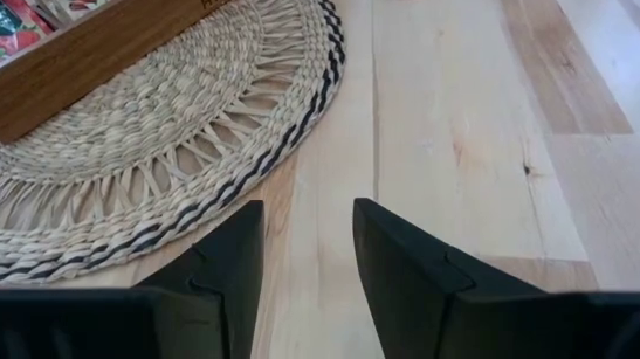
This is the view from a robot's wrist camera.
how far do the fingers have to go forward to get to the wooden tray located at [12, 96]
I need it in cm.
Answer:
about 16.3 cm
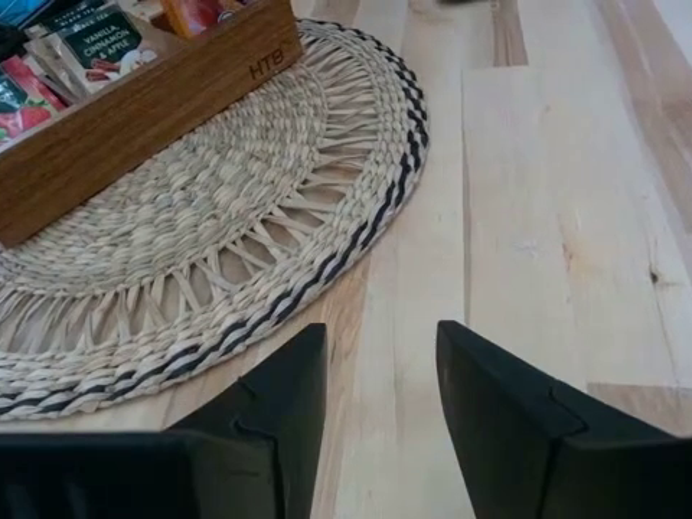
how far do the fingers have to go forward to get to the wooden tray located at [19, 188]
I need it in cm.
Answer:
about 16.5 cm
